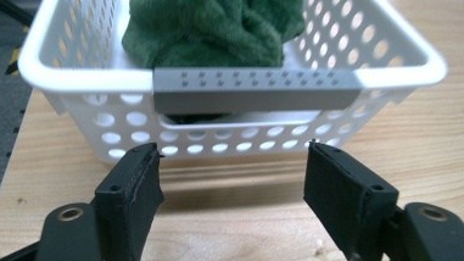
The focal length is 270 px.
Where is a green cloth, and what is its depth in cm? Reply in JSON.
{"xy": [185, 33], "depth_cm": 15.8}
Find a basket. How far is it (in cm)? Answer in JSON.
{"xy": [361, 59], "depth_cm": 15.5}
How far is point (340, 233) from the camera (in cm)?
8.1
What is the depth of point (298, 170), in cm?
16.6
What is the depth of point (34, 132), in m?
0.165
